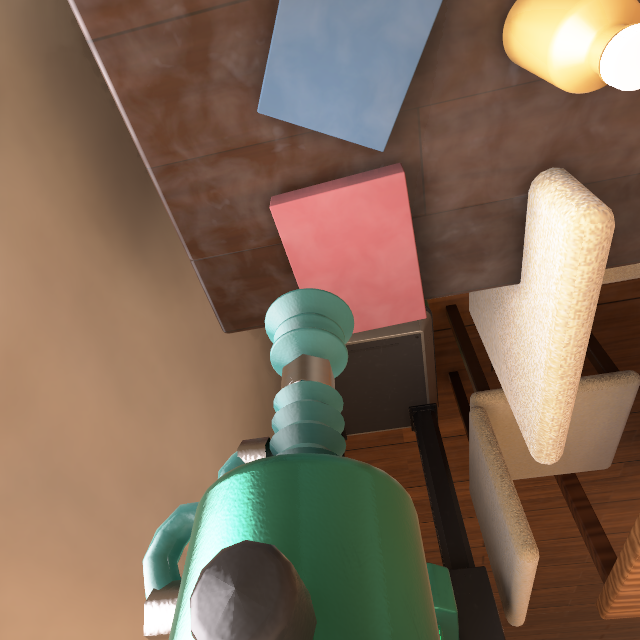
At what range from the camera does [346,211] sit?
527mm

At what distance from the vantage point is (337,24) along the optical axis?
409mm

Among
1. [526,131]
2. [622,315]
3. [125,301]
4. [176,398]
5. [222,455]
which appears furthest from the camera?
[622,315]

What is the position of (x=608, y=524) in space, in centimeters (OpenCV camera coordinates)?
(177.0, 125.4, 273.7)

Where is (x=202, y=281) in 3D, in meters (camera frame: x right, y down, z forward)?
(-0.165, -0.054, 0.625)

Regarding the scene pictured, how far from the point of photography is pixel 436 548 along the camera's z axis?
2928mm

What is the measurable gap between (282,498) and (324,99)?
0.458m

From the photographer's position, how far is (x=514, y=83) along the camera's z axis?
468 millimetres

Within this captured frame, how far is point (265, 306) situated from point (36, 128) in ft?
1.281

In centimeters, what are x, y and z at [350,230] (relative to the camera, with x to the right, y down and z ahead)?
(3.7, -10.9, 54.3)

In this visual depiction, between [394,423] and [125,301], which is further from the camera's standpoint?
[394,423]

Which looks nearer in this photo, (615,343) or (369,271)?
(369,271)

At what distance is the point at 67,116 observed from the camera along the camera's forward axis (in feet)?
2.222

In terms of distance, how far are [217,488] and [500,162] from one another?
1.793 feet

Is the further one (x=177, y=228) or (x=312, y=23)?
(x=177, y=228)

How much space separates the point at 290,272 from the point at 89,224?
1.087 ft

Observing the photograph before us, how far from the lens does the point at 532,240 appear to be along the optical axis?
1.833 feet

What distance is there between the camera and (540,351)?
1.962ft

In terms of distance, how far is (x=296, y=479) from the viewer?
2.61 inches

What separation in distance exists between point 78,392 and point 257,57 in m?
0.470

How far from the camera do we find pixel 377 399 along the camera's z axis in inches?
62.74

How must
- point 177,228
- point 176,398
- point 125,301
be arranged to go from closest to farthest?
point 177,228 → point 125,301 → point 176,398

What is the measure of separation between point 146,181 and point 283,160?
0.498m
